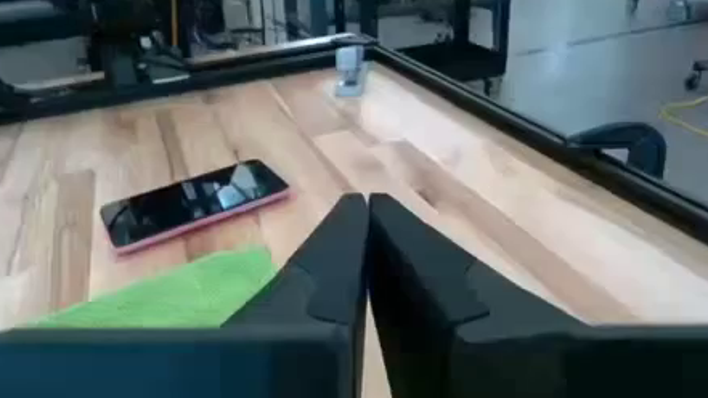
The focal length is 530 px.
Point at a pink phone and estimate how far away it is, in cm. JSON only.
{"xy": [191, 203], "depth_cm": 44.6}
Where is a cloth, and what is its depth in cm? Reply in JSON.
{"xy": [188, 297], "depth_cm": 31.8}
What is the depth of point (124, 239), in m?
0.402
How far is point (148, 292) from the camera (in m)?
0.324
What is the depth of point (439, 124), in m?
0.585
